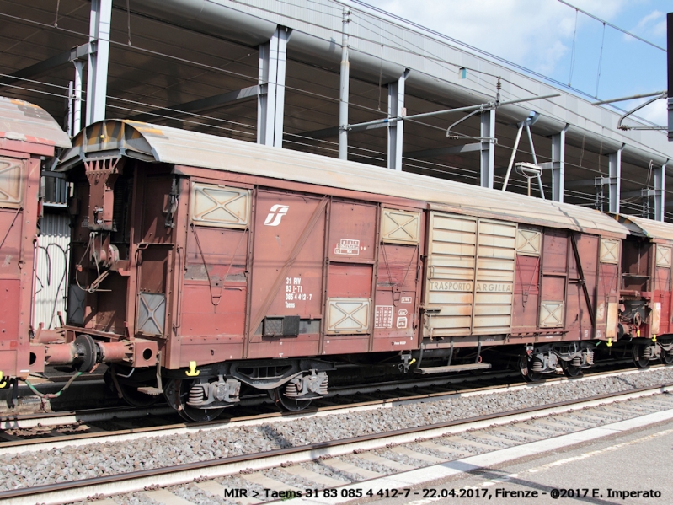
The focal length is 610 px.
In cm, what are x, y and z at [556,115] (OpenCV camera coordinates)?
(1053, -654, 2934)

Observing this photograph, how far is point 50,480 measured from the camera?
20.3ft

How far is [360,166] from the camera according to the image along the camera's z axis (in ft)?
35.0

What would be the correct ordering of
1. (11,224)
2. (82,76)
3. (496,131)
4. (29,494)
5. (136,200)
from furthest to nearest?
(496,131) > (82,76) > (136,200) > (11,224) > (29,494)

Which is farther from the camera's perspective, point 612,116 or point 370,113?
point 612,116

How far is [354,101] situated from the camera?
26218mm

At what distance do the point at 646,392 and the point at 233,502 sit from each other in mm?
10632

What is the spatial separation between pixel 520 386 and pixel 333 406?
17.3 feet

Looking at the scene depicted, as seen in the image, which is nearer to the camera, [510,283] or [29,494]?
[29,494]

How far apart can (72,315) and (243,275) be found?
3.18m

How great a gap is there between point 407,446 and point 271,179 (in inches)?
166

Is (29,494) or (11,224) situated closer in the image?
(29,494)

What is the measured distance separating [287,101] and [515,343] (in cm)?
1737

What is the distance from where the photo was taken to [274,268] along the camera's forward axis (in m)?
8.99

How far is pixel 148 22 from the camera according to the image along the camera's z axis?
59.6 feet

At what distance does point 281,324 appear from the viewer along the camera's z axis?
8985 millimetres

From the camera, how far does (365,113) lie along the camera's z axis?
2844 centimetres

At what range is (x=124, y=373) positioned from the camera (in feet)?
29.1

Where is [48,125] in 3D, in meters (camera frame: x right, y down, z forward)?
(-3.48, -1.54, 7.40)

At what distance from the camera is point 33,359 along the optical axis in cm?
724

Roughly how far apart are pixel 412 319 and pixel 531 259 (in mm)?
3830

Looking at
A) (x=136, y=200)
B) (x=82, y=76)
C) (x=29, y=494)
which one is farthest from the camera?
(x=82, y=76)

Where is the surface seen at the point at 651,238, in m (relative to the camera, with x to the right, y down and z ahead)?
(8.69, -0.39, 16.88)
